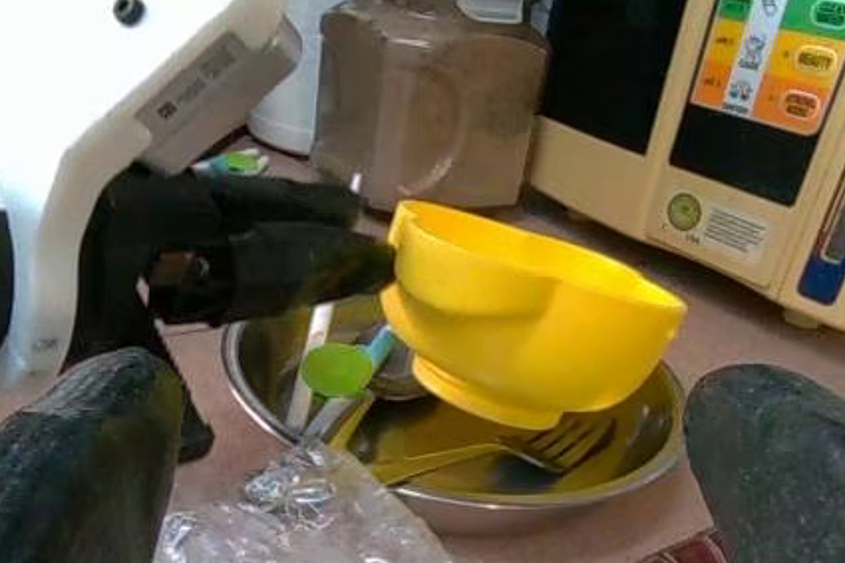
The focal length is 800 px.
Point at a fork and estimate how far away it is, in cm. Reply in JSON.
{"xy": [559, 450], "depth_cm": 27.5}
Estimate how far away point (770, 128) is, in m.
0.361
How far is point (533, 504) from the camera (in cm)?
22.7
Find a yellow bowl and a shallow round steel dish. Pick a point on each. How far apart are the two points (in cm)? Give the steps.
Yellow bowl: pixel (527, 327), depth ≈ 23.5 cm
Shallow round steel dish: pixel (643, 456), depth ≈ 25.6 cm
Gap across the image ≈ 5.8 cm
Depth gap = 25.6 − 23.5 = 2.1 cm
Distance = √(gap across the image² + depth gap²) = √(5.8² + 2.1²) = 6.2 cm
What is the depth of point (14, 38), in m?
0.155
